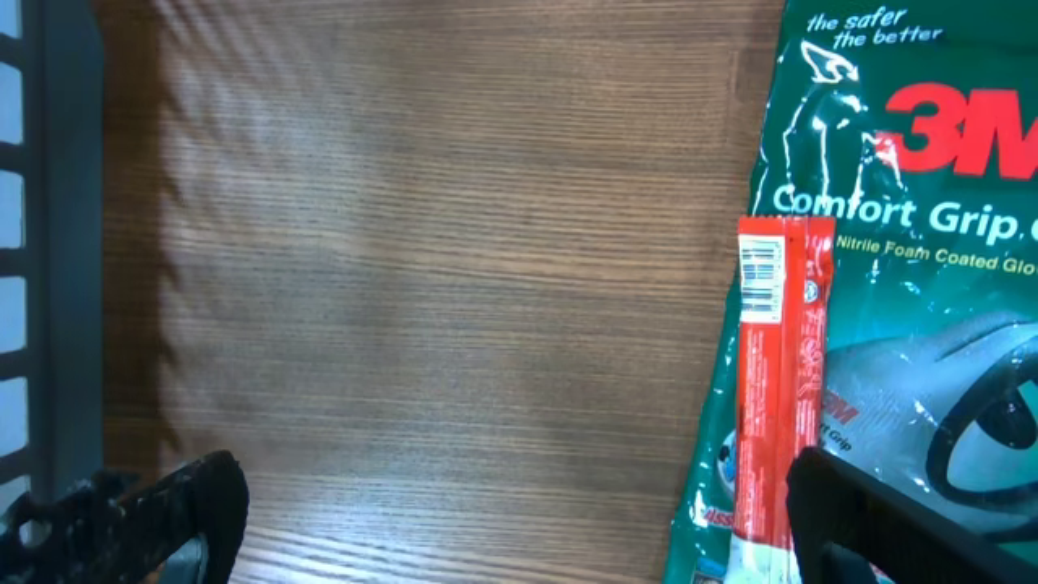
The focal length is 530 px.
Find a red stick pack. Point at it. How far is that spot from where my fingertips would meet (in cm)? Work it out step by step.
Where the fingertips would meet: at (515, 480), depth ≈ 9.5 cm
Red stick pack: at (784, 242), depth ≈ 19.1 cm
Forward = object depth − fingertip depth = 19.1 − 9.5 = 9.6 cm
Right of the fingertips ≈ 9.7 cm
Down from the fingertips ≈ -5.2 cm
Total distance = √(forward² + right² + down²) = √(9.6² + 9.7² + (-5.2)²) = 14.6 cm
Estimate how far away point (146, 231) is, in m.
0.233
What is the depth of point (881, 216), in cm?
18.4
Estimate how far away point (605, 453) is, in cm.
22.1
